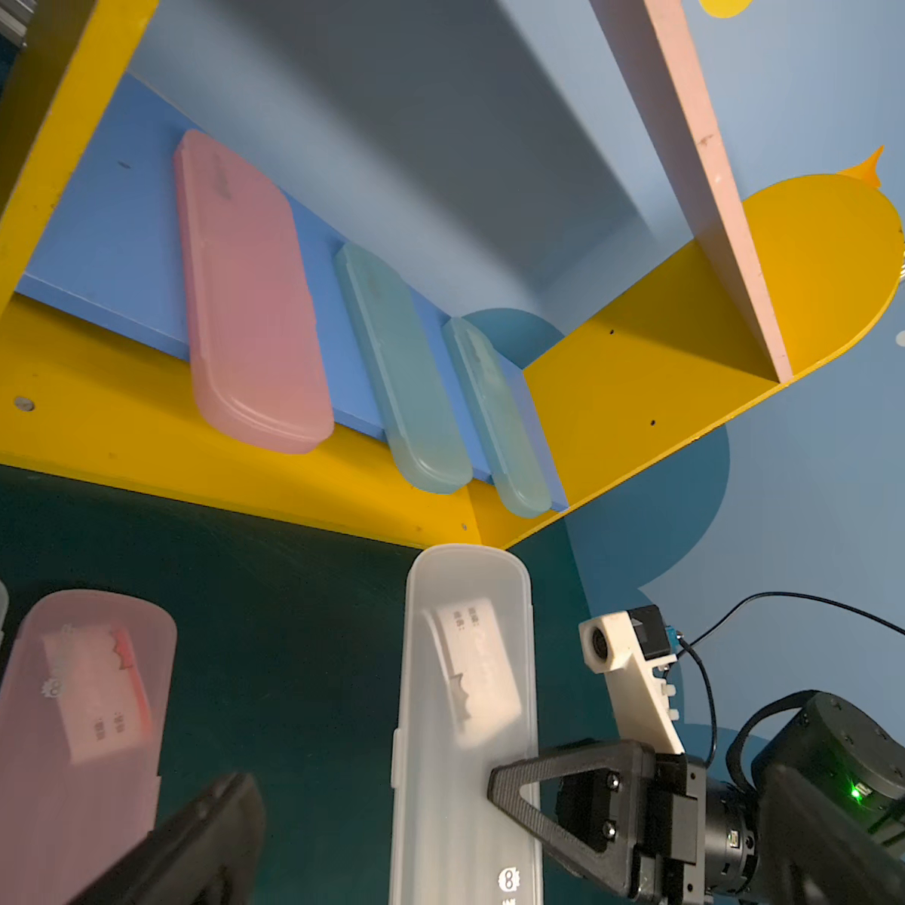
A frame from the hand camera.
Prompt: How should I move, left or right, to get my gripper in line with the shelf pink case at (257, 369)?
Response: Left

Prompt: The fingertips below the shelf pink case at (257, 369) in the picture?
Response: Yes

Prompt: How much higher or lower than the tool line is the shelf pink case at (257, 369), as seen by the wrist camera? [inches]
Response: Up 0.8 inches

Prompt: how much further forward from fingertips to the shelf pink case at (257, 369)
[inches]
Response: 8.2 inches

